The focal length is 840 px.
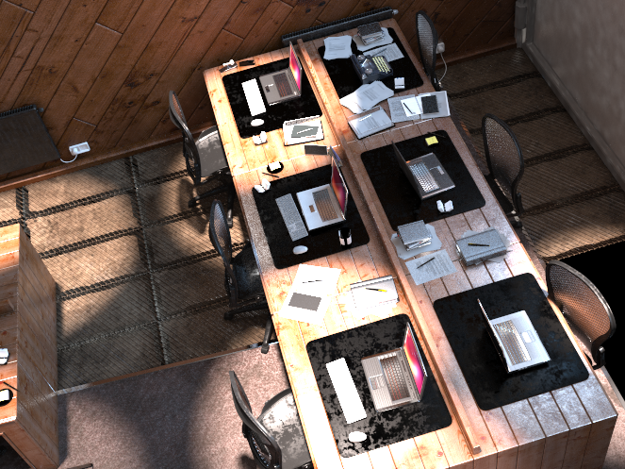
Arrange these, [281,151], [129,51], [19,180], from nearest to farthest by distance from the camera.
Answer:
[281,151] < [129,51] < [19,180]

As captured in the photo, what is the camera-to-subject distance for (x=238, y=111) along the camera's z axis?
687 centimetres

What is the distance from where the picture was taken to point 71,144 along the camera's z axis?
766cm

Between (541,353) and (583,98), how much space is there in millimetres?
3017

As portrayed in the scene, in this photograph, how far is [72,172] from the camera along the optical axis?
7.80 meters

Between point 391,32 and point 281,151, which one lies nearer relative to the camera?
point 281,151

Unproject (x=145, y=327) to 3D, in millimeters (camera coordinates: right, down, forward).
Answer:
(-1303, 729, 6503)

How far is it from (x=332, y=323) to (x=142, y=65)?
317cm

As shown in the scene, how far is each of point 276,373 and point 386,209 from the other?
4.67ft

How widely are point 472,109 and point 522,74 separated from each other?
2.17 ft

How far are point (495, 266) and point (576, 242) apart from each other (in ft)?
4.23

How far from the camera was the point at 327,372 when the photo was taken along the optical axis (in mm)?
5144

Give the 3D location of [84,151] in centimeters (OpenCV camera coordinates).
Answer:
(-210, -76, 771)

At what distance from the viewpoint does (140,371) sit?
6225 mm

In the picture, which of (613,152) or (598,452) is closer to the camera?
(598,452)

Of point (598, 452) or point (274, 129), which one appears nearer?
point (598, 452)

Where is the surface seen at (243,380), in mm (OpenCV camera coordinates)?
(-502, 1066, 6063)

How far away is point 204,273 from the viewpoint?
6.79m

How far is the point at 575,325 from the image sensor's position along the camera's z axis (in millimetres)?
5250

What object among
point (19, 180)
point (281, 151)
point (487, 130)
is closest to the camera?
point (487, 130)

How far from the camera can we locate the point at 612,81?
6.55 m

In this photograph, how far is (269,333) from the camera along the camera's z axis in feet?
20.3

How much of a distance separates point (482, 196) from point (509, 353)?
4.37 ft
